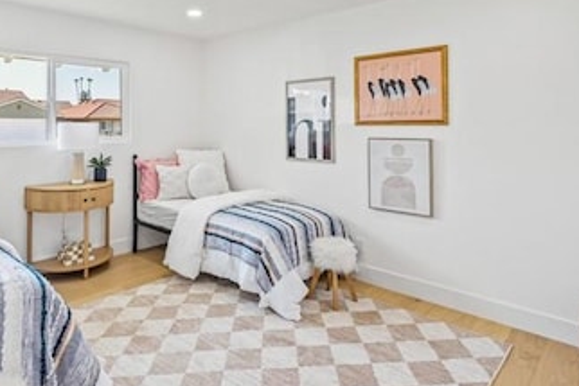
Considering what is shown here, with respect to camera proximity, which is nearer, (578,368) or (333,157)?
(578,368)

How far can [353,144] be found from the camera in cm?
368

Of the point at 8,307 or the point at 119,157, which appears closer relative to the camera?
the point at 8,307

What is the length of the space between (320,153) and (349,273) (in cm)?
107

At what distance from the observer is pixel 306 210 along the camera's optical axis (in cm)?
366

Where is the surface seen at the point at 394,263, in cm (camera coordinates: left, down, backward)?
(-77, 50, -361)

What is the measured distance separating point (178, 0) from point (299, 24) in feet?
3.96

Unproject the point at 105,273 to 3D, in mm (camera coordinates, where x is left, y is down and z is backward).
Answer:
(1626, 675, -3637)

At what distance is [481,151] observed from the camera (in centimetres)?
310

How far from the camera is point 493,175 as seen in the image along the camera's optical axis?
3.09 meters

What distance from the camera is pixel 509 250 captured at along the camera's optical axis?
311cm

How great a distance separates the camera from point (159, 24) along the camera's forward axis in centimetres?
381

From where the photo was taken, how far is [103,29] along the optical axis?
145 inches

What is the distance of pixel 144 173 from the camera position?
13.4 feet

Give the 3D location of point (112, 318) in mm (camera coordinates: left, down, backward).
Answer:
(1206, 813, -2850)

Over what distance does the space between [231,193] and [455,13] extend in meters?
2.42

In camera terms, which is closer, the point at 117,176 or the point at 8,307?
the point at 8,307

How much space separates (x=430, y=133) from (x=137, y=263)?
276cm

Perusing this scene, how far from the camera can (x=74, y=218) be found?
374 cm

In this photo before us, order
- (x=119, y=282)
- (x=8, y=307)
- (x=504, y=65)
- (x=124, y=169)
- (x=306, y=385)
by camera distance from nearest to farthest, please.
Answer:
(x=8, y=307) → (x=306, y=385) → (x=504, y=65) → (x=119, y=282) → (x=124, y=169)

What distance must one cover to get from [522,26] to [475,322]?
195 centimetres

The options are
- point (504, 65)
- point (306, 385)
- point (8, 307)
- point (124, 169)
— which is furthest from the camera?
point (124, 169)

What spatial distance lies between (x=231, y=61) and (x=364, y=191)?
2.00m
